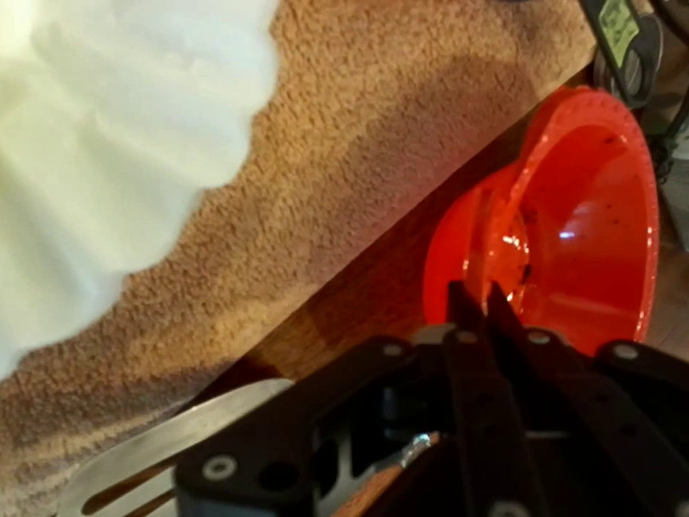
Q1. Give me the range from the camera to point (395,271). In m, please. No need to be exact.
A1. From the viewpoint of this photo, point (395,271) is 0.22 meters away.

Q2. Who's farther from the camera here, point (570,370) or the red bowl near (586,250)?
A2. As for point (570,370) and the red bowl near (586,250), the farther away is the red bowl near (586,250).

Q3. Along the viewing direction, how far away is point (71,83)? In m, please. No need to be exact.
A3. Looking through the camera, point (71,83) is about 0.12 meters away.

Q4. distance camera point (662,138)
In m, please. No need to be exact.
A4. The camera is separated from point (662,138) by 0.25 meters.

